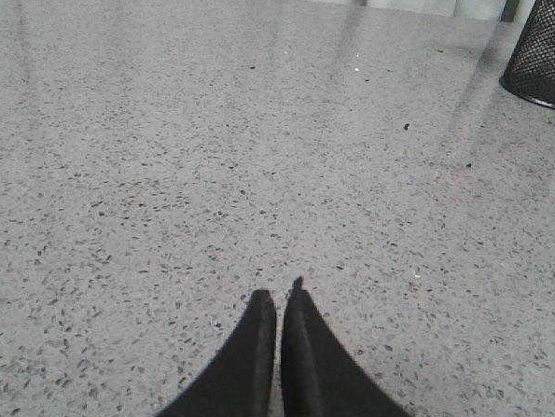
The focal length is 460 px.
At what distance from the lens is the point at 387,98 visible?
360mm

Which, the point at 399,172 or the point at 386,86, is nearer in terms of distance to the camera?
the point at 399,172

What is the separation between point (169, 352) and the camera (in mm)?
158

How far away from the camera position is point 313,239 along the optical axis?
21.3 cm

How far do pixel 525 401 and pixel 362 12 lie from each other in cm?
52.1

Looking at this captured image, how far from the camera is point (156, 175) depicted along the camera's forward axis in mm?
237

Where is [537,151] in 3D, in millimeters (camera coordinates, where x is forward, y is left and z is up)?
(319, -181, 40)

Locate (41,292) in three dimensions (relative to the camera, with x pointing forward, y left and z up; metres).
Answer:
(0.171, 0.086, -0.030)

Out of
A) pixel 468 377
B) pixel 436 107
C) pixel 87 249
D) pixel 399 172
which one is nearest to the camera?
pixel 468 377

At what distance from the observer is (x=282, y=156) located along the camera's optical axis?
0.269 metres

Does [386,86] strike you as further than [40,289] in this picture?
Yes

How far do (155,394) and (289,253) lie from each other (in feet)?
0.267

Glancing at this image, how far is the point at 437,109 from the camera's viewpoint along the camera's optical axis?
1.169 ft

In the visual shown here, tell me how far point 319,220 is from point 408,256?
0.146ft

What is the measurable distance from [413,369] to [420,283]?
0.044 metres

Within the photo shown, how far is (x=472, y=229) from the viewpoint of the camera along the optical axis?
9.28 inches

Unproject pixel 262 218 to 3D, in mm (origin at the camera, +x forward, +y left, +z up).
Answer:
(220, 7, -5)

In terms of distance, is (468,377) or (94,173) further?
(94,173)

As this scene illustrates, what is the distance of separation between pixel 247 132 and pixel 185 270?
0.124 m

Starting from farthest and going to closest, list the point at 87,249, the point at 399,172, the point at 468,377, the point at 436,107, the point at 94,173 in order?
the point at 436,107, the point at 399,172, the point at 94,173, the point at 87,249, the point at 468,377

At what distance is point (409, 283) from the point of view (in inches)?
7.82

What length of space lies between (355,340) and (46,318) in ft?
0.360

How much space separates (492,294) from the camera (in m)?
0.200
